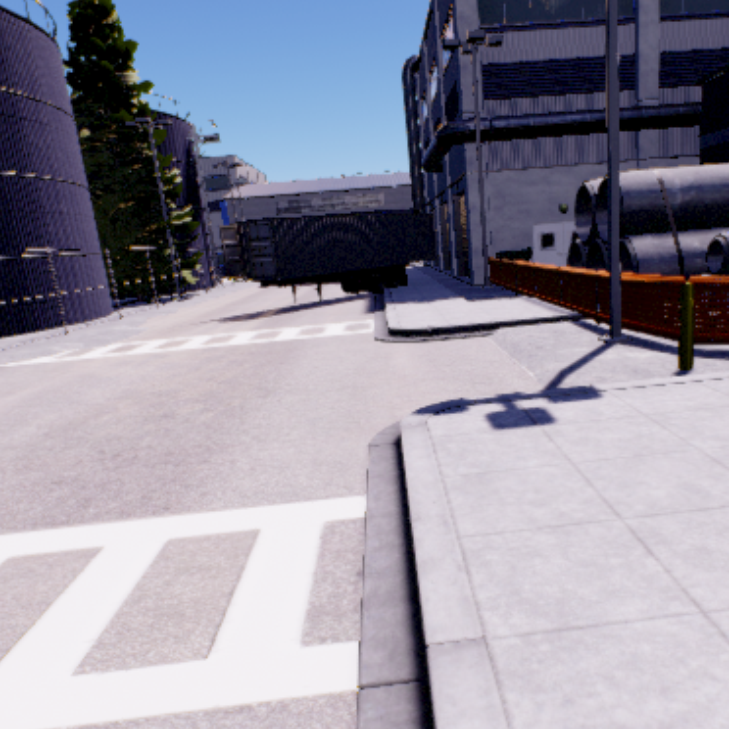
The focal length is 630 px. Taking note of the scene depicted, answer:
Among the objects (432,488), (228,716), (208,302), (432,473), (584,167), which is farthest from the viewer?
(208,302)

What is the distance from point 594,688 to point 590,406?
5.08 metres

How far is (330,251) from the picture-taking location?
28142 mm

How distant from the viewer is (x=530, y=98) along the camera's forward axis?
92.2 feet

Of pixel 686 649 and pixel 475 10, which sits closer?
pixel 686 649

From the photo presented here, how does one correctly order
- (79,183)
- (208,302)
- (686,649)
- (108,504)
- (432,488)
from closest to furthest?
(686,649) < (432,488) < (108,504) < (79,183) < (208,302)

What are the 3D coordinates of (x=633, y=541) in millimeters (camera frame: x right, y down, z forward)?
(1907, 1258, 4181)

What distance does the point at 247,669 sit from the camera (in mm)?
3844

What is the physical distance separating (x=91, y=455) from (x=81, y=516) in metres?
2.32

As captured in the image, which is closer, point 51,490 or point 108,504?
point 108,504

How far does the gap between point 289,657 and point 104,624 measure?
5.00 feet

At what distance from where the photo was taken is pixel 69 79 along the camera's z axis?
3872cm

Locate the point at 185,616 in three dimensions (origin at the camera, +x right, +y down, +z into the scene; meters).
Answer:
(-1.25, 1.81, 4.54)

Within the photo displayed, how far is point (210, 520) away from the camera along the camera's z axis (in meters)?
6.19

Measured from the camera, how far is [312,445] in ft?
26.8

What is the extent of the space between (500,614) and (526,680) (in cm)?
59

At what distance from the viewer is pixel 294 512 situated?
611cm

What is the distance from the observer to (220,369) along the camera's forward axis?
14.6 m

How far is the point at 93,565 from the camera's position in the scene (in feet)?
18.2

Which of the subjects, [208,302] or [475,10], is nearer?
[475,10]

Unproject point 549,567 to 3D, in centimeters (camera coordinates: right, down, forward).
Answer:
(124, 136, 401)

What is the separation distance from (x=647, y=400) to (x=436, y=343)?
25.6ft

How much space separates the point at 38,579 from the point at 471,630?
3844mm
